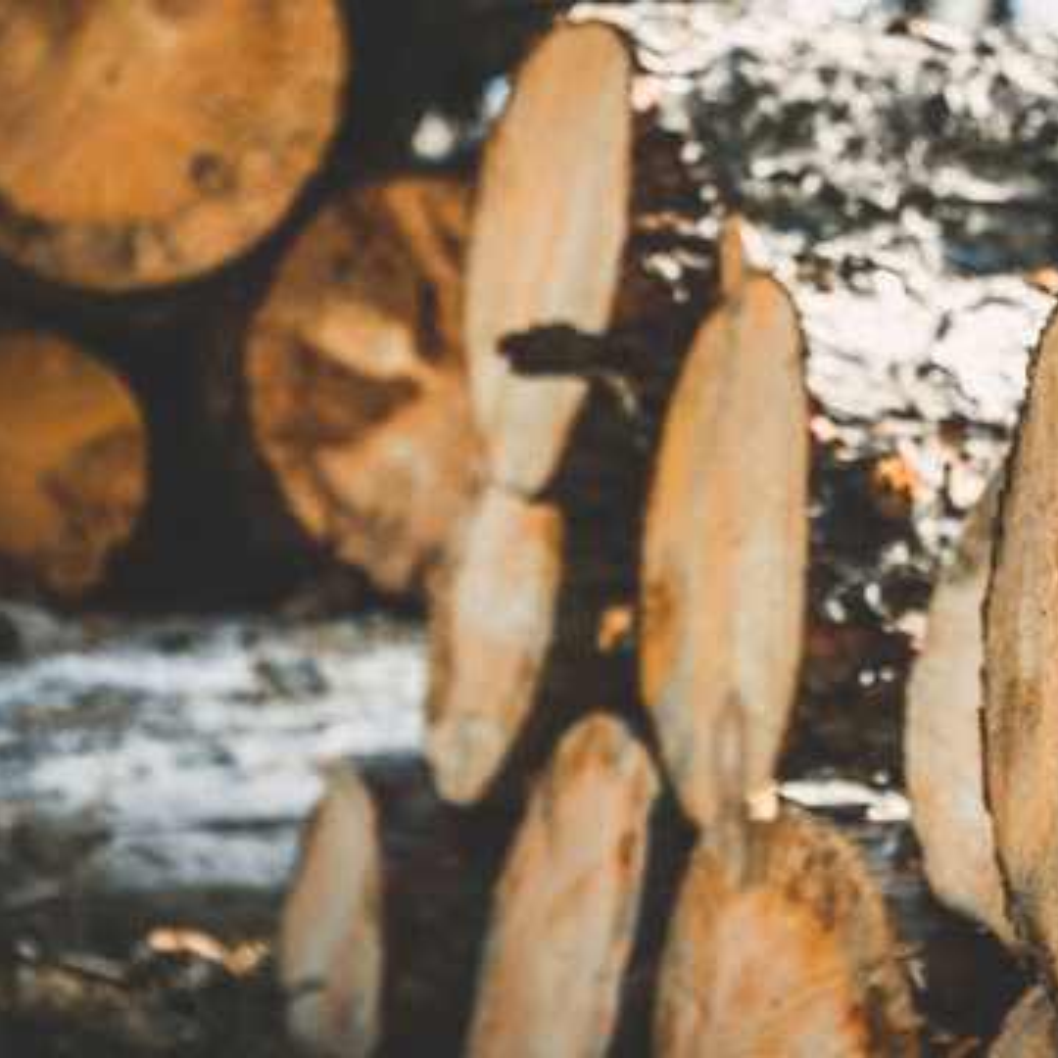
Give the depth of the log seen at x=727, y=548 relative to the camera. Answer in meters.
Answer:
around 1.018 m
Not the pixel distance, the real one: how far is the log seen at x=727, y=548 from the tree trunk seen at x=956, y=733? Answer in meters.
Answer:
around 0.194 m
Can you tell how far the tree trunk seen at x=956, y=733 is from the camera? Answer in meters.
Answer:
around 0.869 m
